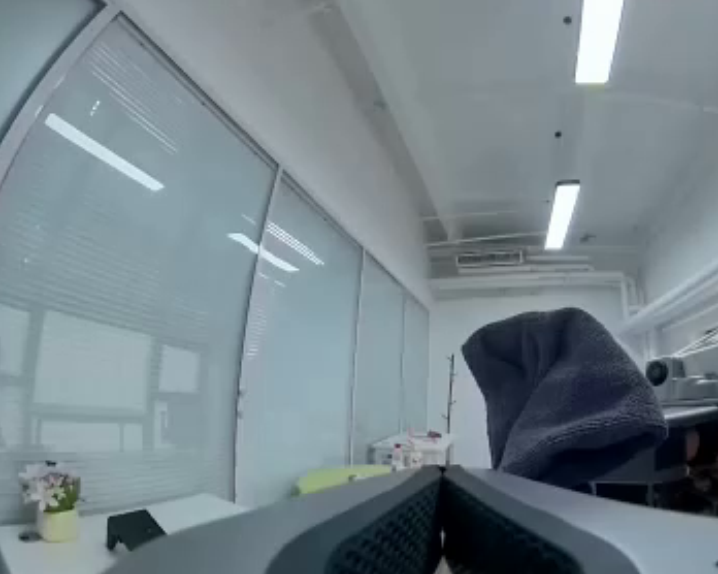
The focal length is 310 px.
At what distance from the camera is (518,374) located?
148mm

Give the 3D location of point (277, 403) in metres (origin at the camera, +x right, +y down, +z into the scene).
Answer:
(-0.426, 0.576, 1.538)

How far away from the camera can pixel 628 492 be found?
107 millimetres

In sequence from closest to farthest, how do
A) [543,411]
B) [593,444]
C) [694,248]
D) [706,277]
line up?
[593,444] < [543,411] < [706,277] < [694,248]

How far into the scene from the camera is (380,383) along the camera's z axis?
2.539 m

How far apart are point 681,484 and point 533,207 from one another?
11.392 ft

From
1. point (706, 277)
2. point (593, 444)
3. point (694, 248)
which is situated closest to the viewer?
point (593, 444)

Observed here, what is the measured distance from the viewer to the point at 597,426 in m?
0.092

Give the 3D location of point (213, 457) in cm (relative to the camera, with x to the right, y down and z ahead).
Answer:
(-62.5, 67.3, 117.4)

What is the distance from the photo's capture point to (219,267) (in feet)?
4.407

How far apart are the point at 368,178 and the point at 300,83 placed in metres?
0.955

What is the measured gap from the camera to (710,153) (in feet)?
4.879

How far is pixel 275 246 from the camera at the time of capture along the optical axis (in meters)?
1.649

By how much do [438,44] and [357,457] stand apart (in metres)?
2.914

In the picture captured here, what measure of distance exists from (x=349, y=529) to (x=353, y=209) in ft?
7.791

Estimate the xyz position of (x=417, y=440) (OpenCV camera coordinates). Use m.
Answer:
(0.442, 1.267, 2.349)

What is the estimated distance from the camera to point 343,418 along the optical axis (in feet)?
6.627

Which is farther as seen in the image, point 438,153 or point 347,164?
point 438,153

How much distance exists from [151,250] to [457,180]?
105.13 inches

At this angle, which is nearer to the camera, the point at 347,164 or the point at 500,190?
the point at 347,164

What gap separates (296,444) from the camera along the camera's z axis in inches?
63.04

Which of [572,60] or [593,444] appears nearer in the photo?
[593,444]

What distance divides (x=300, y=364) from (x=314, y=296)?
41.4cm
